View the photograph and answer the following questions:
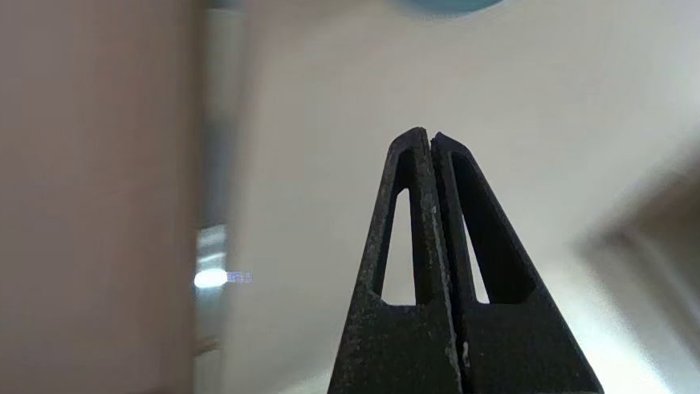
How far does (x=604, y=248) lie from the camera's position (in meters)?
1.289

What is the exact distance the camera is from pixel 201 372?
2.759ft

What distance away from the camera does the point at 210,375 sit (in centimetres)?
83.3

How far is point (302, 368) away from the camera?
960mm

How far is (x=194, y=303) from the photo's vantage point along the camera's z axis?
675mm

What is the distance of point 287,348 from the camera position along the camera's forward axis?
85.1 cm

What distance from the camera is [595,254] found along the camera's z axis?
1.274 m
